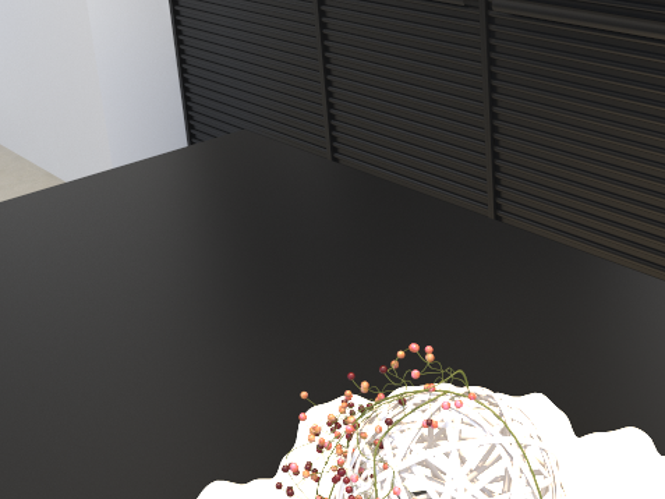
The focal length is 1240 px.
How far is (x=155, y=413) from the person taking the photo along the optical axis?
3.33ft

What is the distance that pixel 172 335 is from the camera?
45.0 inches

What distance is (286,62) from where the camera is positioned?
336 cm

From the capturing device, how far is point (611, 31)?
239 centimetres

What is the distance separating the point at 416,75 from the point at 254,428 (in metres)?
2.03

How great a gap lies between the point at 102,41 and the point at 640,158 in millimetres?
1845

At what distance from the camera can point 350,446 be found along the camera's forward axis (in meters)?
0.75

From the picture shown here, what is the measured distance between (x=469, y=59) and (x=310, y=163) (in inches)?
50.8

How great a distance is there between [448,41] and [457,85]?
103 mm

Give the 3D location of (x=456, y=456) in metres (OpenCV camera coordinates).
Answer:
(0.07, 0.12, 0.71)

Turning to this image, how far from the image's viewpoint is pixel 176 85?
3.87m

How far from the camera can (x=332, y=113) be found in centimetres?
324

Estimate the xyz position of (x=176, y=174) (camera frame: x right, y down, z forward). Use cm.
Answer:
(-20, -9, 155)

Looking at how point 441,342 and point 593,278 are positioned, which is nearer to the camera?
point 441,342

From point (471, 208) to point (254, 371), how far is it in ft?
6.22

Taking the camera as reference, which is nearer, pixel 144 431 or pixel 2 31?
pixel 144 431

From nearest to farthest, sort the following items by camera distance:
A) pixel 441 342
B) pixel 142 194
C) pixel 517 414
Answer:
pixel 517 414
pixel 441 342
pixel 142 194

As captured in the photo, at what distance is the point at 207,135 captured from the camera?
3.84 metres

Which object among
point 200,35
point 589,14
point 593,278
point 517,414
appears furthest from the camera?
point 200,35

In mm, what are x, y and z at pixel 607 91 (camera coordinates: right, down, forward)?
(542, -313, 2448)

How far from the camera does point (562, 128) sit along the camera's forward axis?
258cm

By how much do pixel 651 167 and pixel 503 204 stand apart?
0.45 m

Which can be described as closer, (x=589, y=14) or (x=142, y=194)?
(x=142, y=194)
